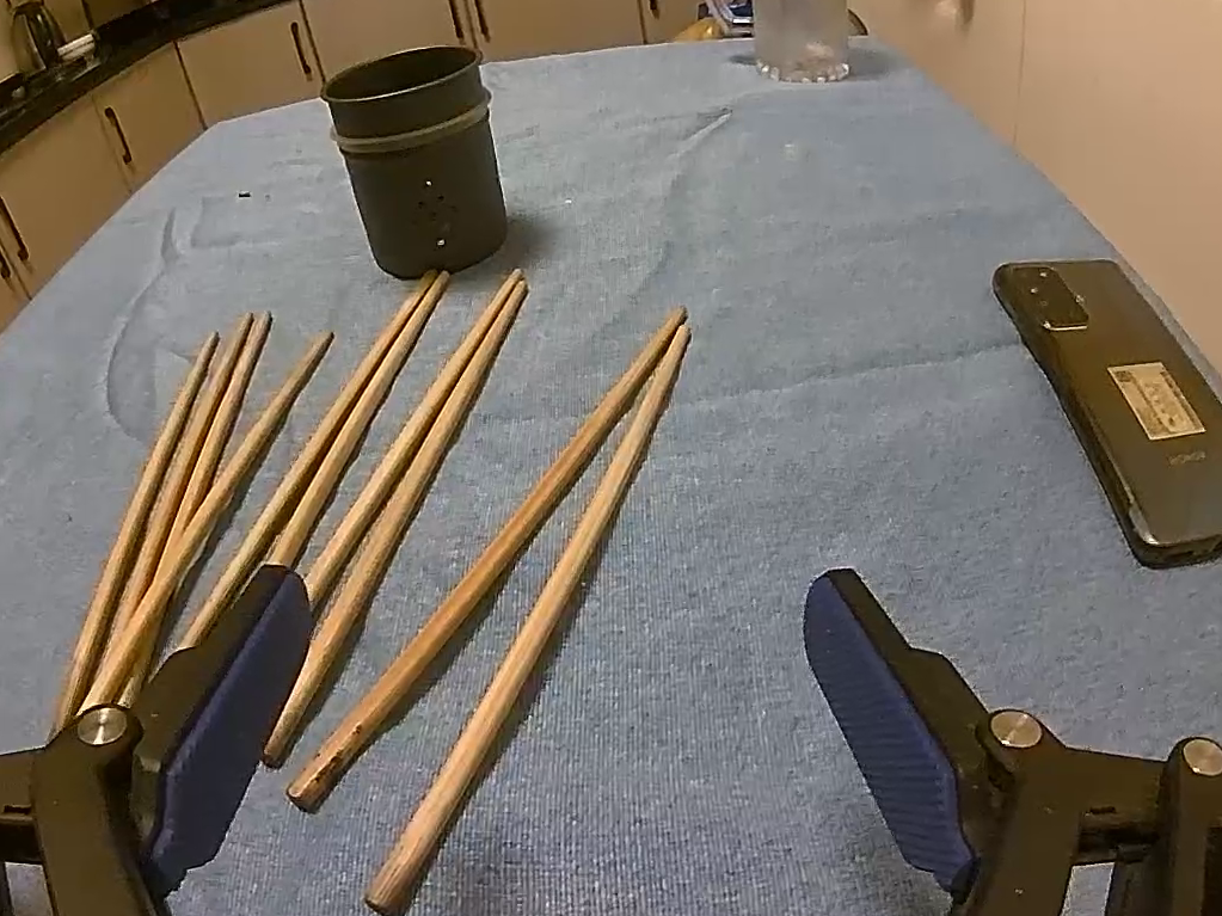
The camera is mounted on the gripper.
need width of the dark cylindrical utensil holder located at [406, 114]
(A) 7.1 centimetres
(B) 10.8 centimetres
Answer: A
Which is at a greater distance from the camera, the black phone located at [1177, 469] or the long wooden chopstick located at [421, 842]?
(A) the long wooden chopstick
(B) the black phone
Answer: B
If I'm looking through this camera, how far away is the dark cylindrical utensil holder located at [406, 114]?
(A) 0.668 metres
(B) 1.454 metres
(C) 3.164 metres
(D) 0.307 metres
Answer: D
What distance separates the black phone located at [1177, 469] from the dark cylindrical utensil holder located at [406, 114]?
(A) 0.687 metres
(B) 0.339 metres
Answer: B
